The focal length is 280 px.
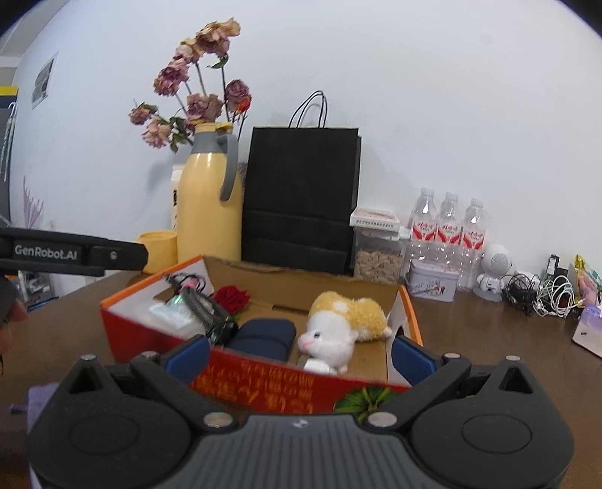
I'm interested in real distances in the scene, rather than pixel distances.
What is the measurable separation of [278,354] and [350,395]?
9.9 cm

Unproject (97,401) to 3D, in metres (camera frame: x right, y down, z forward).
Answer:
(-0.052, 0.033, 0.051)

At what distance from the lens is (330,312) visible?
332 mm

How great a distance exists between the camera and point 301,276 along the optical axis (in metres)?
0.419

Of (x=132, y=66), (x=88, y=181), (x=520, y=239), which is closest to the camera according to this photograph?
(x=520, y=239)

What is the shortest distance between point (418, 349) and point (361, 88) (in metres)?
0.680

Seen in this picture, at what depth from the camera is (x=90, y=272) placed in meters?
0.123

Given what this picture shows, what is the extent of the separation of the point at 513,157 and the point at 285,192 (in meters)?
0.582

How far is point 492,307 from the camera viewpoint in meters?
0.518

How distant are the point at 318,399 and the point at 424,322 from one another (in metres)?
0.304

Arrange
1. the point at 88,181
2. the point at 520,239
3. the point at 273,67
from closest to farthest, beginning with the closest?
the point at 520,239 < the point at 273,67 < the point at 88,181

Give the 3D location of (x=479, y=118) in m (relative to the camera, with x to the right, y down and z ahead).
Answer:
(0.437, -0.377, 0.506)

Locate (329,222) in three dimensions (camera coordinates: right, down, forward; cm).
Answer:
(5.8, -10.4, 57.9)

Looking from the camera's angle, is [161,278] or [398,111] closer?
[161,278]

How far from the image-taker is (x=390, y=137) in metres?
0.593

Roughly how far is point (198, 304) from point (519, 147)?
2.545ft

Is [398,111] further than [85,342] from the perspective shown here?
Yes

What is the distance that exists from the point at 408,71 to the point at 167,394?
762 mm

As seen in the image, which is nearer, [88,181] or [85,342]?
[85,342]

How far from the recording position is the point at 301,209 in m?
0.595

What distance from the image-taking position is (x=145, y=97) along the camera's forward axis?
742 mm

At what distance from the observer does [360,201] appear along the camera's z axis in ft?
2.166

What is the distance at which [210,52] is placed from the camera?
15.16 inches
